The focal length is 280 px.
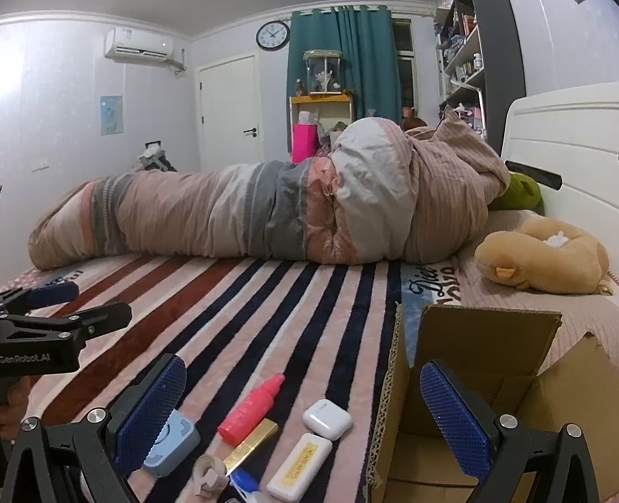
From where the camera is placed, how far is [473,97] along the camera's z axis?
1491 mm

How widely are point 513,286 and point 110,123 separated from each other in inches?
120.96

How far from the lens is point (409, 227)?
0.593 meters

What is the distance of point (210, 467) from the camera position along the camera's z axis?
0.213 metres

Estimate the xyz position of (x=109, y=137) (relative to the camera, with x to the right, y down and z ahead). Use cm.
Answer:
(-188.5, -116.1, 201.2)

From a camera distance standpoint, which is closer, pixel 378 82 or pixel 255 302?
pixel 255 302

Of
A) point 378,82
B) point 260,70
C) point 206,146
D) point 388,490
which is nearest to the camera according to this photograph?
point 388,490

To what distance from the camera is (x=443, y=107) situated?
2.240 m

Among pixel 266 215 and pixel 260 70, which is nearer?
pixel 266 215

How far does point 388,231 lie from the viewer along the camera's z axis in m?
0.603

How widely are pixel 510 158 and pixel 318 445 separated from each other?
141.5 centimetres

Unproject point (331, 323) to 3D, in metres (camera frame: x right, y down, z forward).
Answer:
(0.039, 0.124, 0.472)

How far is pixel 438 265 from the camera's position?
2.174 ft

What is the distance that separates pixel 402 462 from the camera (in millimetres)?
221

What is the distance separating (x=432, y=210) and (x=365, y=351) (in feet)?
1.142

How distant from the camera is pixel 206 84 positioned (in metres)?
2.956

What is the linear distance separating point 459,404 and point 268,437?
253 mm

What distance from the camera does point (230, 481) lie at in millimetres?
194

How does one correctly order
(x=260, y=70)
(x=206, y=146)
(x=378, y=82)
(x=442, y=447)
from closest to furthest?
(x=442, y=447) < (x=378, y=82) < (x=260, y=70) < (x=206, y=146)

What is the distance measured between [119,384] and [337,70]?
2.965 m

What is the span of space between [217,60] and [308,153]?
73.72 inches

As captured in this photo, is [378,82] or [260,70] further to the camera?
[260,70]

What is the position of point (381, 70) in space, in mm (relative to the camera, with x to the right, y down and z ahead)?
(740, -1879, 2360)
